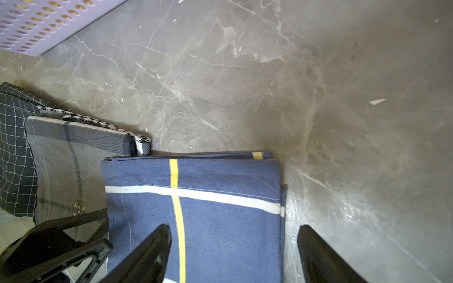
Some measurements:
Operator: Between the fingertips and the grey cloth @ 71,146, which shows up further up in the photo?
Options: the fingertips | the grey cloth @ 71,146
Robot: the grey cloth @ 71,146
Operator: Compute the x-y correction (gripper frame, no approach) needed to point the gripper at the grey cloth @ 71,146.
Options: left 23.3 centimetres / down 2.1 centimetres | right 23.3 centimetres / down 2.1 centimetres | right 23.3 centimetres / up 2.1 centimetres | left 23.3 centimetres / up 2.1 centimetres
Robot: left 23.3 centimetres / down 2.1 centimetres
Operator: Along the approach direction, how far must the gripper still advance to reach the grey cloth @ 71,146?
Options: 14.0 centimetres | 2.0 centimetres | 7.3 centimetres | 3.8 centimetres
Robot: 14.0 centimetres
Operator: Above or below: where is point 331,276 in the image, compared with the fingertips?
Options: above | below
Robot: below
